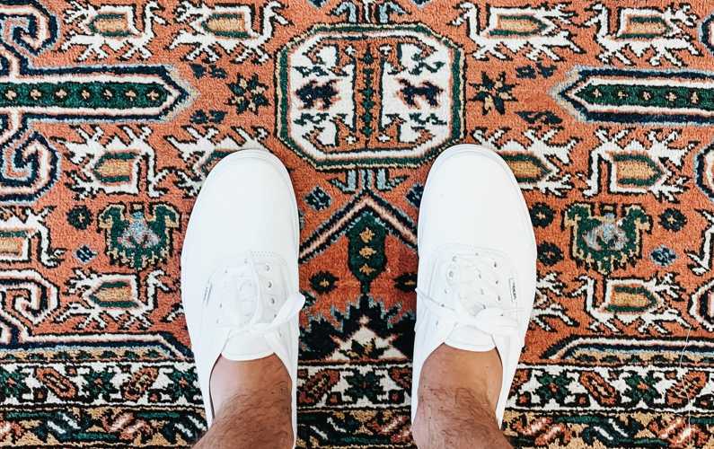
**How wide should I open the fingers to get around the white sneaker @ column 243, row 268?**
Approximately 10.6 cm

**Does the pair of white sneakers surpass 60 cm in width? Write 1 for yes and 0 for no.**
0

